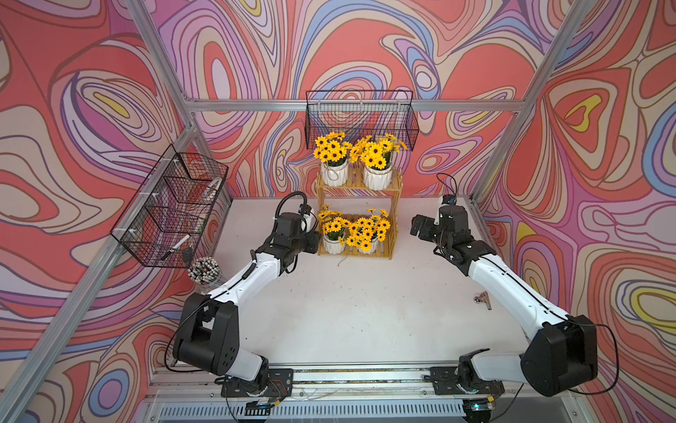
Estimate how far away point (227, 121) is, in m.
0.975
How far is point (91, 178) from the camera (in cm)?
58.3
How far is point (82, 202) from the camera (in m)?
0.558
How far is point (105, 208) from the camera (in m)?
0.603
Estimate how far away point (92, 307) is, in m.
0.538
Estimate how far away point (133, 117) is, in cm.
70.2
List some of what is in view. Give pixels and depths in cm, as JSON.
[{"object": "wooden two-tier shelf", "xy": [355, 219], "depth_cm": 89.9}, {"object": "clear cup of pencils", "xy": [205, 271], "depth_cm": 77.1}]
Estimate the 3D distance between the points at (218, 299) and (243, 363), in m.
0.208
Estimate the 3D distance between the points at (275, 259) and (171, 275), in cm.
48.9
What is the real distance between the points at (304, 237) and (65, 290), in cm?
52.9
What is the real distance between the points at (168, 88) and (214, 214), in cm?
50.7
